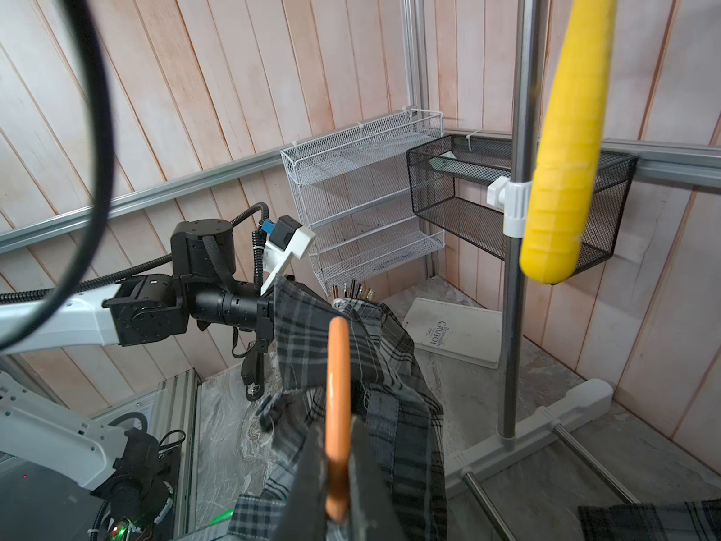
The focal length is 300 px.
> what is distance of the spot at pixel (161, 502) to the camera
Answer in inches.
Somewhere near 18.8 inches.
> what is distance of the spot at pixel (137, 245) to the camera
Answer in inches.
Somewhere near 24.4 inches.
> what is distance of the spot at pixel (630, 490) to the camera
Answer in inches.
Somewhere near 17.4 inches.
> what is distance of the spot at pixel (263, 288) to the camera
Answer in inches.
Somewhere near 14.5 inches.
